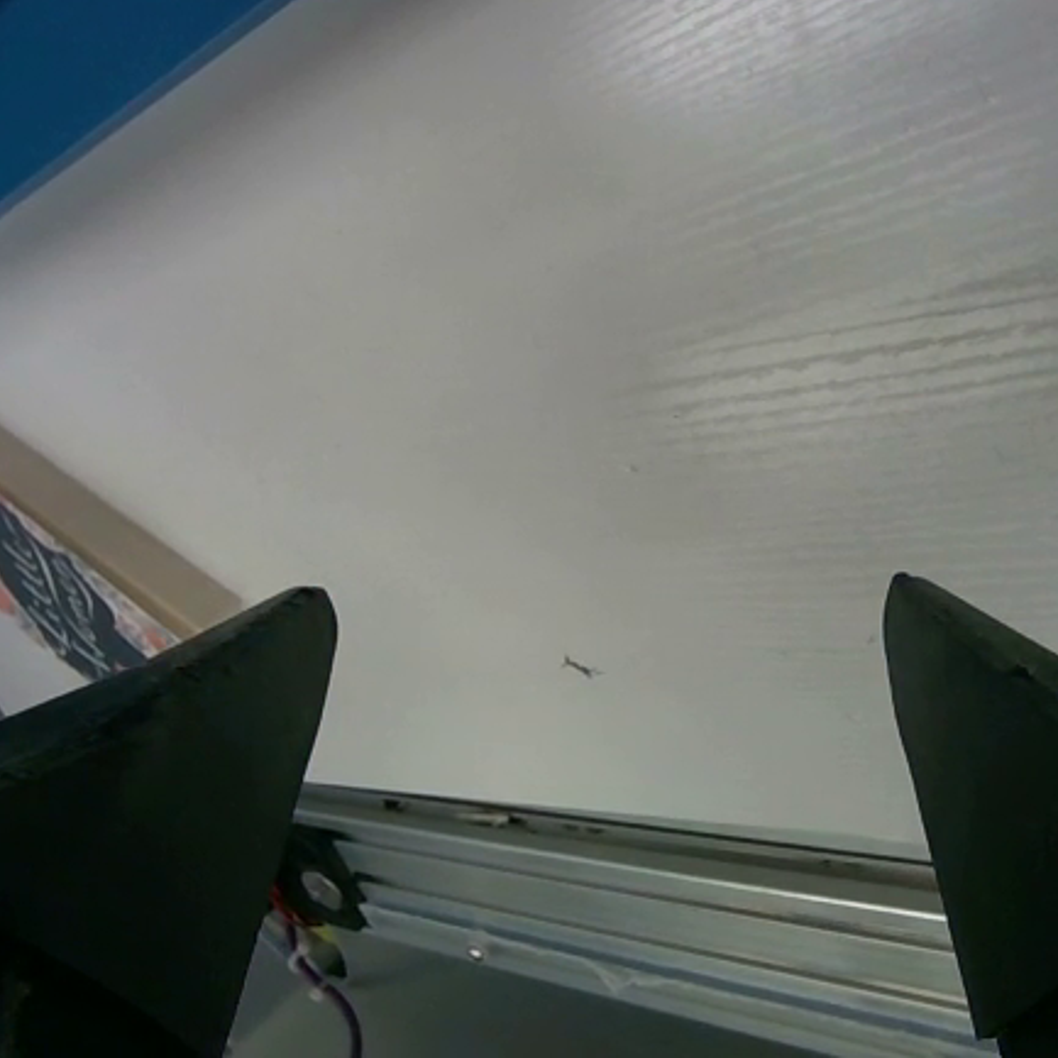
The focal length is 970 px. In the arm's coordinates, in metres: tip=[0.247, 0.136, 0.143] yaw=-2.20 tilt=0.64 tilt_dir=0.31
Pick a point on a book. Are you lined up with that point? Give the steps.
Book: pixel (40, 546)
Spot straight below the gripper: (864, 354)
Gap right in the picture ≈ -0.359 m
Gap up in the picture ≈ -0.149 m
Picture right, in the arm's axes = (cos(yaw), sin(yaw)) = (cos(-2.20), sin(-2.20)) = (-0.589, -0.808)
Picture up, in the arm's axes = (-sin(yaw), cos(yaw)) = (0.808, -0.589)
Move = gap right × picture right + gap up × picture up = -0.359 × (-0.589, -0.808) + (-0.149) × (0.808, -0.589) = (0.091, 0.378) m
New position = tip + move = (0.247, 0.136) + (0.091, 0.378) = (0.338, 0.514) m
Distance to move = √(0.091² + 0.378²) = 0.389 m
Lined up (within 0.02 m)? 0.389 ≥ 0.02, so no
